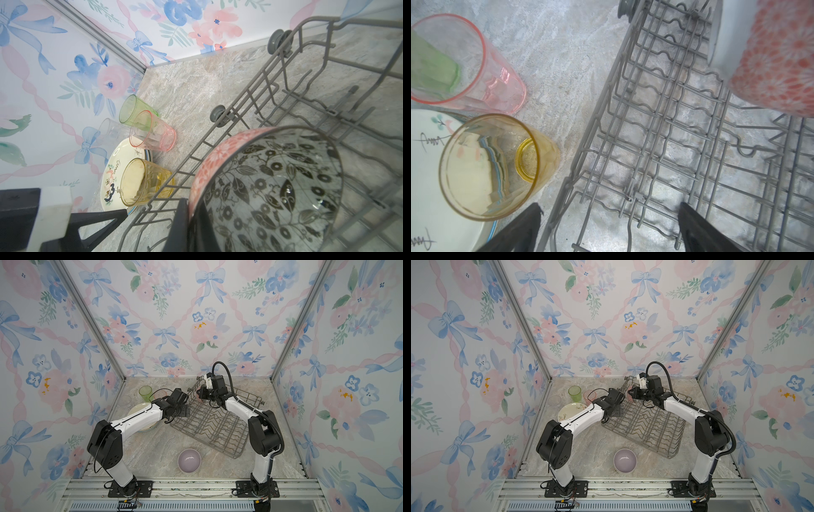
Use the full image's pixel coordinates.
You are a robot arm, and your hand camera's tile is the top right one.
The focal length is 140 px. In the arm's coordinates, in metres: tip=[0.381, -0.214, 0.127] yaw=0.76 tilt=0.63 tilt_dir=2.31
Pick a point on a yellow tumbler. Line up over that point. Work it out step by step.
Yellow tumbler: pixel (491, 166)
Where the gripper would land: (607, 181)
Offset right in the image ~ -0.136 m
Offset up in the image ~ 0.023 m
Image right, in the arm's axes = (cos(yaw), sin(yaw)) = (cos(0.76), sin(0.76)) = (0.725, 0.689)
Image up, in the arm's axes = (-sin(yaw), cos(yaw)) = (-0.689, 0.725)
Move = offset right * image right + offset up * image up = -0.136 * (0.725, 0.689) + 0.023 * (-0.689, 0.725) = (-0.114, -0.077) m
New position = tip + move = (0.381, -0.214) + (-0.114, -0.077) = (0.267, -0.291) m
Distance to move = sqrt((-0.114)**2 + (-0.077)**2) = 0.138 m
Lined up already (within 0.02 m)? 0.138 >= 0.02, so no
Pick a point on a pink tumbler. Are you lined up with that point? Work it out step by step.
Pink tumbler: pixel (461, 62)
Where the gripper would land: (607, 181)
Offset right in the image ~ -0.229 m
Offset up in the image ~ 0.171 m
Image right, in the arm's axes = (cos(yaw), sin(yaw)) = (cos(0.76), sin(0.76)) = (0.725, 0.689)
Image up, in the arm's axes = (-sin(yaw), cos(yaw)) = (-0.689, 0.725)
Move = offset right * image right + offset up * image up = -0.229 * (0.725, 0.689) + 0.171 * (-0.689, 0.725) = (-0.284, -0.034) m
New position = tip + move = (0.381, -0.214) + (-0.284, -0.034) = (0.097, -0.248) m
Distance to move = sqrt((-0.284)**2 + (-0.034)**2) = 0.286 m
Lined up (within 0.02 m)? 0.286 >= 0.02, so no
